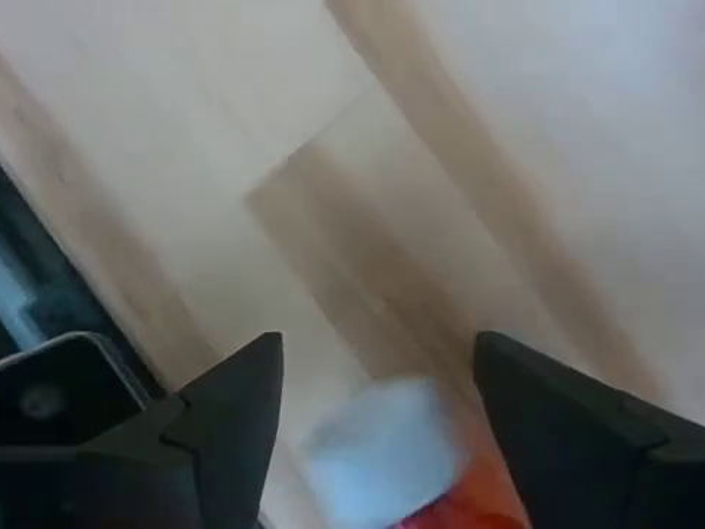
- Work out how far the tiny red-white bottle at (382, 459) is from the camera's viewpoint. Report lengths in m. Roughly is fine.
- 0.12 metres.
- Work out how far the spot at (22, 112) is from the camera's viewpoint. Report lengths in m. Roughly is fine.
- 0.12 metres.
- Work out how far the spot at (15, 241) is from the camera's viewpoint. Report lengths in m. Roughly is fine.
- 0.13 metres.
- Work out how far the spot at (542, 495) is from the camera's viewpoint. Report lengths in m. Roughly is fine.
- 0.08 metres.
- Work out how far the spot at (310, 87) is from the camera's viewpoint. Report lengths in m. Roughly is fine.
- 0.10 metres.
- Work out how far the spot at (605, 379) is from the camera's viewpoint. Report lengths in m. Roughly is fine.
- 0.10 metres.
